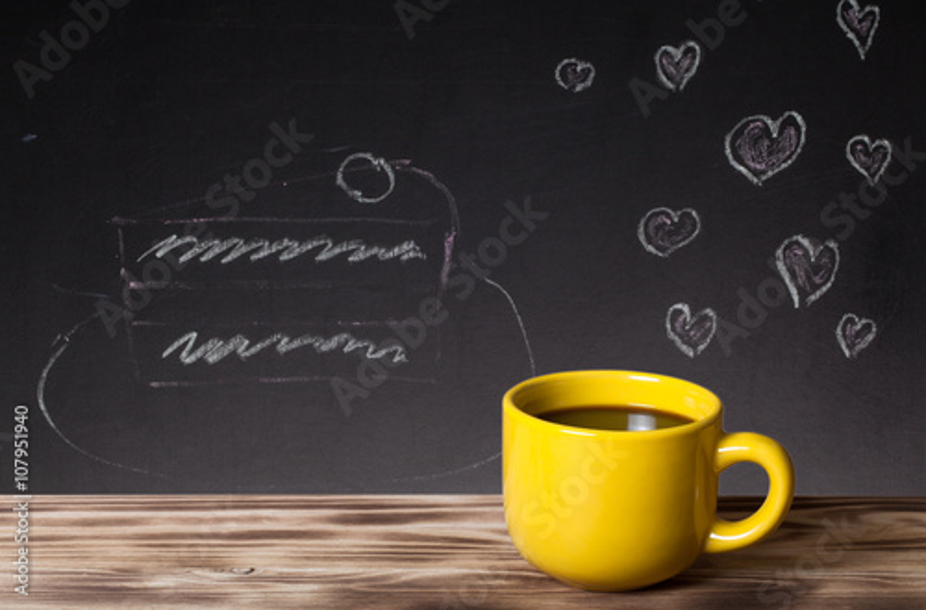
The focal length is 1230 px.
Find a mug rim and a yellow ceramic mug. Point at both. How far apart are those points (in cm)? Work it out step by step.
Mug rim: pixel (612, 375), depth ≈ 56.1 cm
Yellow ceramic mug: pixel (628, 479), depth ≈ 51.0 cm
Offset in the image plane ≈ 4.0 cm
Depth offset = 56.1 - 51.0 = 5.1 cm
Total distance = √(offset in the image plane² + depth offset²) = √(4.0² + 5.1²) = 6.5 cm
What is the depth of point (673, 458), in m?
0.512
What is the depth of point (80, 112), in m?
0.840
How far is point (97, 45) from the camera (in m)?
0.833
